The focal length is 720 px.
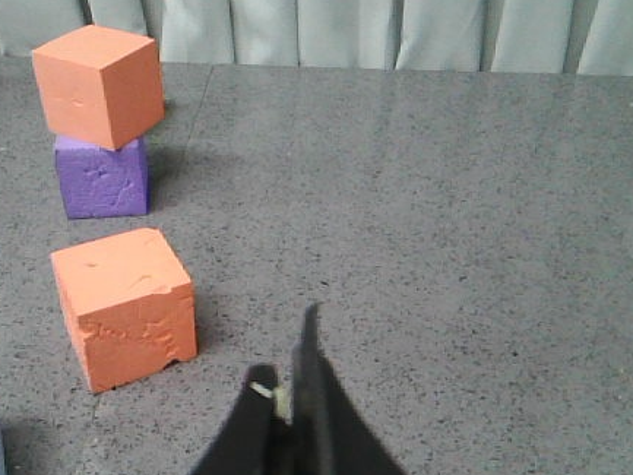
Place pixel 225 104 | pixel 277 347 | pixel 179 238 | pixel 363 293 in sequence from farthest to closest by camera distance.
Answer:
1. pixel 225 104
2. pixel 179 238
3. pixel 363 293
4. pixel 277 347

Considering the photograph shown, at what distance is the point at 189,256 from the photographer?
0.499 metres

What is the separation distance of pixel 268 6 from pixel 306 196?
26.6cm

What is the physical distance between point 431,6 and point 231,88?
218 mm

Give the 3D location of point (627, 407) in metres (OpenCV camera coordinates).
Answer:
(0.169, 0.092, 0.409)

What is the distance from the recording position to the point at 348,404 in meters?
0.098

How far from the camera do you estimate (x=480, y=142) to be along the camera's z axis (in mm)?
647

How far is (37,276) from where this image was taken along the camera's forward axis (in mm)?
473

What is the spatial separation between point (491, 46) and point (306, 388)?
0.723 metres

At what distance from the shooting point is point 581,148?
64.3 cm

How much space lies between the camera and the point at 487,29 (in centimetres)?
75.4

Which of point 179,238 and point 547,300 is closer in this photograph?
point 547,300

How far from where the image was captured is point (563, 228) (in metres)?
0.543

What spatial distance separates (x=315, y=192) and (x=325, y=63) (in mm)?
250

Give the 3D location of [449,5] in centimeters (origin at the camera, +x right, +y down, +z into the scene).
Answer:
(13.3, -23.3, 72.8)

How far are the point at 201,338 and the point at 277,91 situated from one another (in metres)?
0.352

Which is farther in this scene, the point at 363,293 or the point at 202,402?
the point at 363,293

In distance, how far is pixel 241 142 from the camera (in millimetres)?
631

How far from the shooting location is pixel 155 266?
1.292 ft

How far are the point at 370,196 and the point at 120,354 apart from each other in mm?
253

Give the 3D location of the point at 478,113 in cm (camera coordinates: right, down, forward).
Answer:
(15.4, -11.8, 69.2)

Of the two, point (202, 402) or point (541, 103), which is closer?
point (202, 402)

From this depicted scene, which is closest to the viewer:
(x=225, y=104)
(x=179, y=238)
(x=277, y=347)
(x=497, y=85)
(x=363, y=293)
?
(x=277, y=347)
